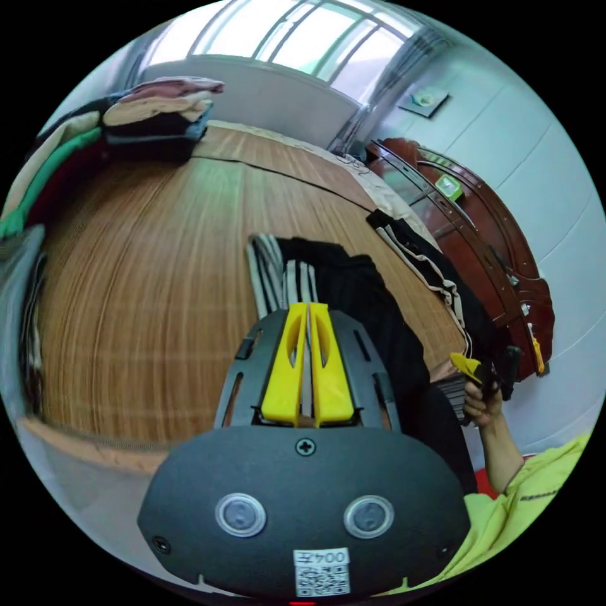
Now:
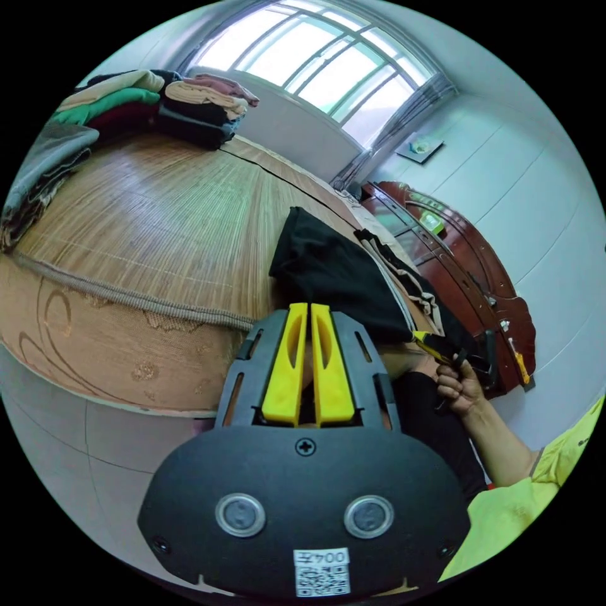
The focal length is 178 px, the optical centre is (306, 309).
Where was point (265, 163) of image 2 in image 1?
[250, 155]
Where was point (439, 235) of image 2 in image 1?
[458, 202]
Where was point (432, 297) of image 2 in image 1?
[453, 285]
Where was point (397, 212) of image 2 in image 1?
[409, 175]
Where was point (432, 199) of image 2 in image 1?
[447, 158]
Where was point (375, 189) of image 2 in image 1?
[381, 149]
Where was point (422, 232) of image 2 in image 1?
[439, 199]
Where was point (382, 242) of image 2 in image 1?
[398, 216]
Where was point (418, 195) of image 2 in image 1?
[430, 154]
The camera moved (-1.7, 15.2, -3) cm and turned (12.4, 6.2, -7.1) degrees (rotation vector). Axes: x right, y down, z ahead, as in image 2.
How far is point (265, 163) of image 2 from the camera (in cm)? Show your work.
Match in image 1: (250, 155)
Lens distortion: too large to triangulate
Estimated depth: about 61.5 cm
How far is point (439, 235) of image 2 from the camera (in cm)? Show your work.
Match in image 1: (458, 202)
Lens distortion: too large to triangulate
Estimated depth: about 100.1 cm
